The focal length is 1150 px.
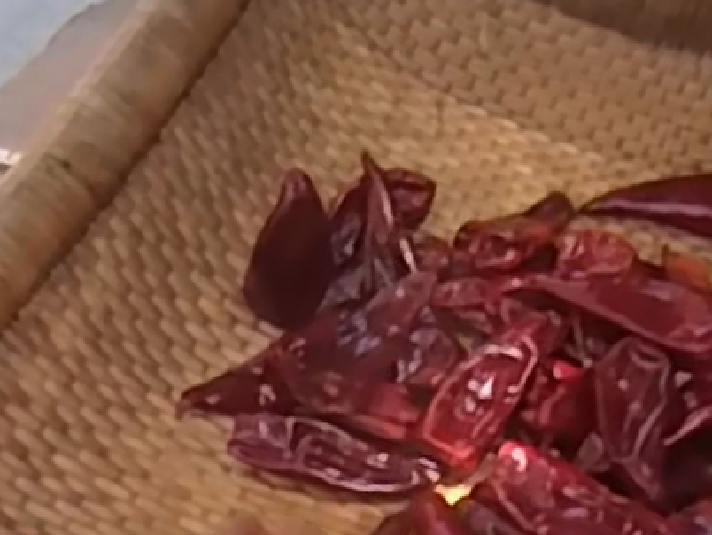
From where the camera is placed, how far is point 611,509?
460 millimetres

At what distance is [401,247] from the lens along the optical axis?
0.580 metres

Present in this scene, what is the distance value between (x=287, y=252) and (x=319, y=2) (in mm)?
179

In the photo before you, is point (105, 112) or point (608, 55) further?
point (608, 55)

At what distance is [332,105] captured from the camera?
642 mm

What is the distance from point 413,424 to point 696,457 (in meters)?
0.126

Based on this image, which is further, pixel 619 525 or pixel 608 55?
pixel 608 55

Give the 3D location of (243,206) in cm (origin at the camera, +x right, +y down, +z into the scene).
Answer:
(-5.9, -3.2, 59.6)

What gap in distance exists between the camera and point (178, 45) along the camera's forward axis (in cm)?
56.4

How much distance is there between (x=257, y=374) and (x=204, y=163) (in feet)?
0.369

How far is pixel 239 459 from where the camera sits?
515 mm

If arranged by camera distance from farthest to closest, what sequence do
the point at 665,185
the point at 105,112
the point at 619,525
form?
the point at 665,185, the point at 105,112, the point at 619,525

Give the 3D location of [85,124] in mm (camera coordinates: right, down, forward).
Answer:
(-127, -67, 530)

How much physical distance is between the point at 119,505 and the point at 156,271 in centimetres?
11.6

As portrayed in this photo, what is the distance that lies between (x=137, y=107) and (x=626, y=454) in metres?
0.275

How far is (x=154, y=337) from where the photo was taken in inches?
21.62

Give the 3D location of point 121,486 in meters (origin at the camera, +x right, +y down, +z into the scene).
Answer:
(-0.105, 0.098, 0.509)

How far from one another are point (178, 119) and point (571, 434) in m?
0.246

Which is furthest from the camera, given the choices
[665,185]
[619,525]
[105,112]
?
[665,185]

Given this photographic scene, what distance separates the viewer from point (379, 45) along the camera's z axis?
660mm

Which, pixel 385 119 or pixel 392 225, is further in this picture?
pixel 385 119

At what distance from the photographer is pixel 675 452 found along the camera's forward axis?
0.518 m

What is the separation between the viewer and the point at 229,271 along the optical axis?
58.0 cm
